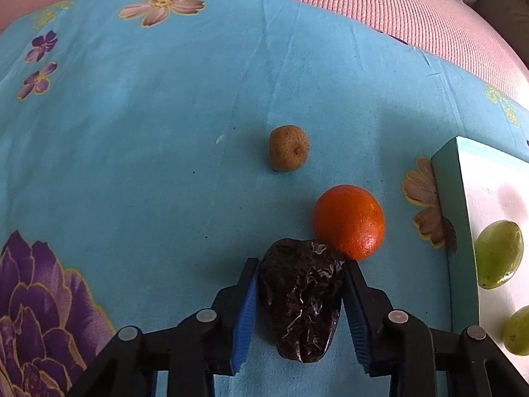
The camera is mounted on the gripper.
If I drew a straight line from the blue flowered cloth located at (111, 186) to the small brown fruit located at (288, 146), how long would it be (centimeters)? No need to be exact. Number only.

10

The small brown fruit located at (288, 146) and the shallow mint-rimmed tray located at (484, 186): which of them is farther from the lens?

shallow mint-rimmed tray

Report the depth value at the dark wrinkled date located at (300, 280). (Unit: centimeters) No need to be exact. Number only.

10

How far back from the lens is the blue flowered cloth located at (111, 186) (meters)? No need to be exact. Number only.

0.12

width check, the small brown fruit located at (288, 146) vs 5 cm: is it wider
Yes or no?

No

